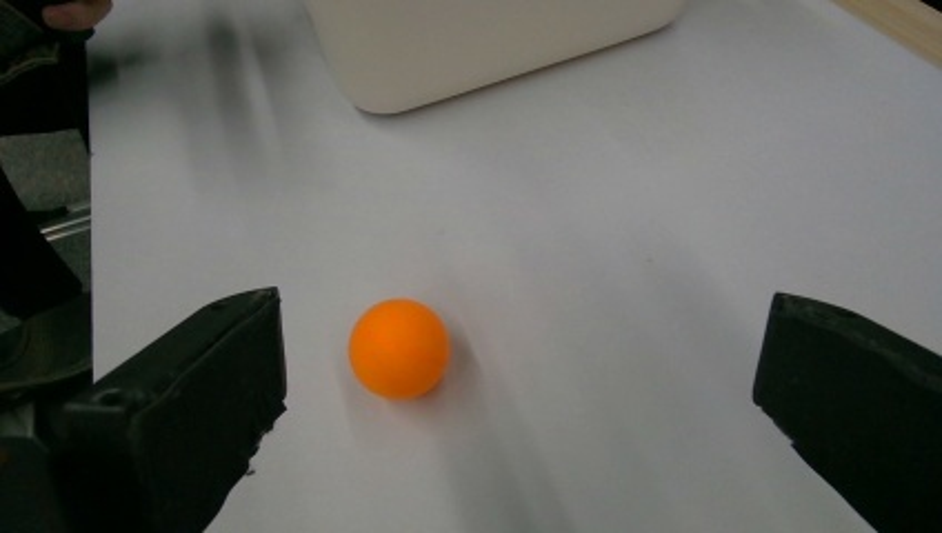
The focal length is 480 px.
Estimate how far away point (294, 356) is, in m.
0.217
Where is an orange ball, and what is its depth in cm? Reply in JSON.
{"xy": [401, 334], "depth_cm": 18.4}
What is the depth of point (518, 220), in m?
0.250
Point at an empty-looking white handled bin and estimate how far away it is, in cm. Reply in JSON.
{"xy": [414, 49], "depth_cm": 25.7}
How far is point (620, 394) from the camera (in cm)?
20.0
